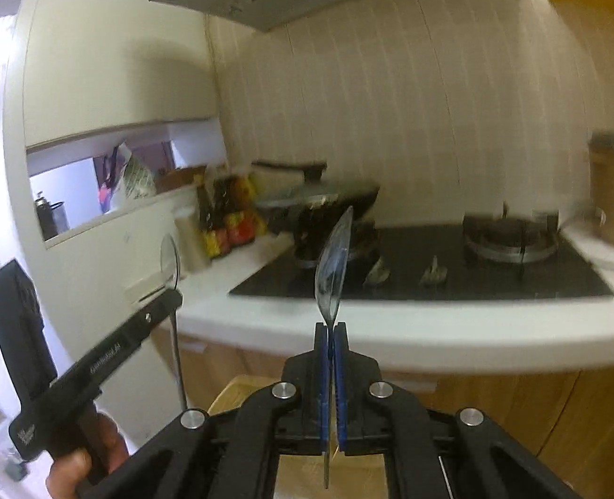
- Work out whether the counter seen at 425,329 or the spot at 149,50 is the more distant one.
= spot at 149,50
